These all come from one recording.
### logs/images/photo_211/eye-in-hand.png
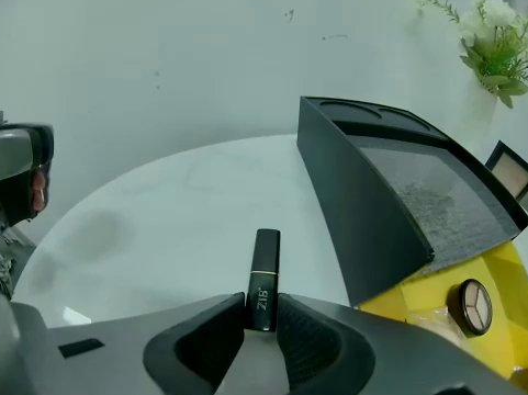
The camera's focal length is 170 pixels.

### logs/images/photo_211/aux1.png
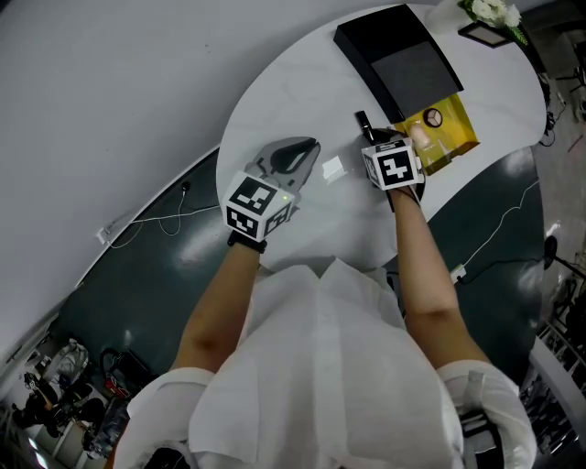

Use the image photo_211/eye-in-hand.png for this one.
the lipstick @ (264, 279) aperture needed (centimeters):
1.9
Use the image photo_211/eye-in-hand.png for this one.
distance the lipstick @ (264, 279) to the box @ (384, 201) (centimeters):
8.8
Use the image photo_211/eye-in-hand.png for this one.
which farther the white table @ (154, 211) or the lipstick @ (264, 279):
white table
